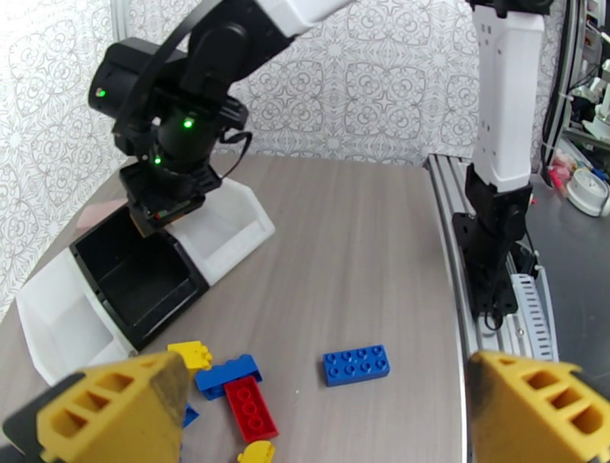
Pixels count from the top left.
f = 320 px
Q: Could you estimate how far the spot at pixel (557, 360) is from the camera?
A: Around 277 mm.
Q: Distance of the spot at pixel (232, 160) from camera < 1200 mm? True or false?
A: true
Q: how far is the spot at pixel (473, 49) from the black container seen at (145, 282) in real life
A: It comes to 709 mm.
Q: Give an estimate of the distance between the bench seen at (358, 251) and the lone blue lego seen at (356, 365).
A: Around 179 mm, point to point.
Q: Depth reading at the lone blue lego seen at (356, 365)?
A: The depth is 289 mm.
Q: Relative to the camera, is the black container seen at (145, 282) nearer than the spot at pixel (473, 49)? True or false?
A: true
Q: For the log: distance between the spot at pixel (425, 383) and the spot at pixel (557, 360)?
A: Roughly 186 mm in a straight line.
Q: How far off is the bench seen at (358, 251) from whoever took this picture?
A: 437 mm, roughly.
